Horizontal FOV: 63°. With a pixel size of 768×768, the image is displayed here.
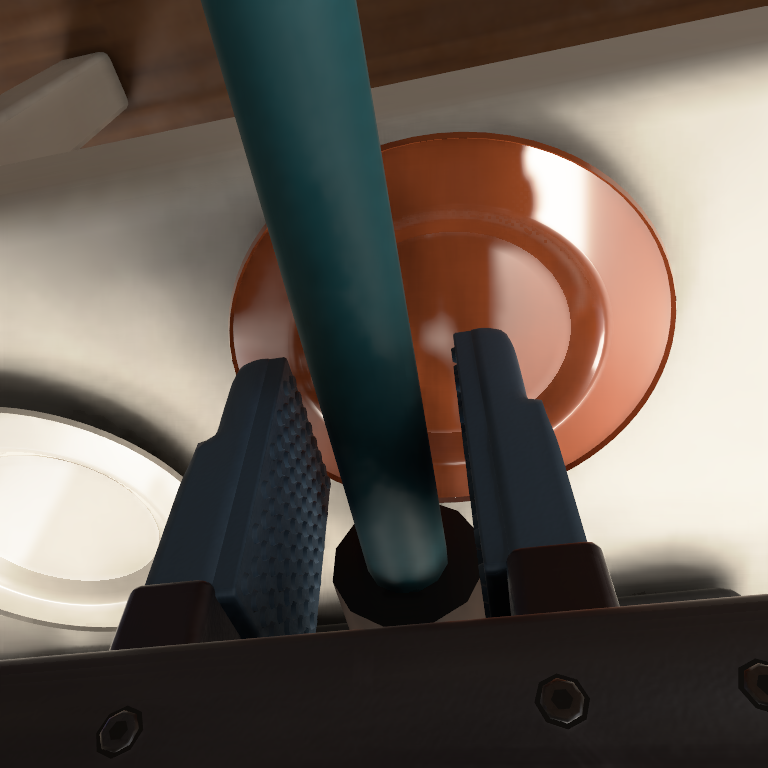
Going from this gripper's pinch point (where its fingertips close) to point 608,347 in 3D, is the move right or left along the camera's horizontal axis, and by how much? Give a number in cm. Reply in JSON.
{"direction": "right", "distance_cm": 5.0}

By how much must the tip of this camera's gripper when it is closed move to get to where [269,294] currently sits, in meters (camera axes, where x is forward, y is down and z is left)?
(0.002, -0.026, 0.025)

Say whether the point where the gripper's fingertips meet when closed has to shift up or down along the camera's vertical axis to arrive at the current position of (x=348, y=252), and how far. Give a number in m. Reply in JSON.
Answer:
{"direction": "up", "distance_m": 0.024}

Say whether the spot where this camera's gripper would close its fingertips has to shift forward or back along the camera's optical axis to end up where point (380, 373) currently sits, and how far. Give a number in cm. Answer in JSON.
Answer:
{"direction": "back", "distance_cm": 3.4}

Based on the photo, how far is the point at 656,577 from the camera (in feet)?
0.702

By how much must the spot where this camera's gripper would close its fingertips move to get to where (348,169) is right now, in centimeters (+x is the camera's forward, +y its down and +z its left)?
(-5.2, -3.4, 0.5)

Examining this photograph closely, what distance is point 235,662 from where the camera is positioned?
0.066 m

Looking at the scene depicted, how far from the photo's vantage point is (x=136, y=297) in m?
0.146

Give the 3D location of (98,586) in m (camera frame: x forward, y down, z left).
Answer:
(0.210, 0.068, 0.096)

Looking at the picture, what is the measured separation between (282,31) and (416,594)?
104mm

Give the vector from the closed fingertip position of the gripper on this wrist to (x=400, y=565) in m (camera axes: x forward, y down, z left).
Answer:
(-0.006, 0.030, -0.003)

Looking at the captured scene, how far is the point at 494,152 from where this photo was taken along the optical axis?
0.374 feet

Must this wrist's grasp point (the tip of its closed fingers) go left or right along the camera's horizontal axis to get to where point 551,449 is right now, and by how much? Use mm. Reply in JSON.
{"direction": "right", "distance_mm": 24}

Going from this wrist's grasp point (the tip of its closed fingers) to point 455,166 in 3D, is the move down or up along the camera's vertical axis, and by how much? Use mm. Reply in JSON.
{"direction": "up", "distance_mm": 47}

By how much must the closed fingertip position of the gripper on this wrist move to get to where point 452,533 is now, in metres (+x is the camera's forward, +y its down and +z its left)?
(0.009, 0.027, -0.015)

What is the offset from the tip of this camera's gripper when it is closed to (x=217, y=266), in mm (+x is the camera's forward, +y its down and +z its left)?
(9, -33, 38)

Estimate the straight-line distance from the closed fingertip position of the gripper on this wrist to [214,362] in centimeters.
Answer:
5.2

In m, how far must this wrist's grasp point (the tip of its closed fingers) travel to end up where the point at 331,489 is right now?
0.064
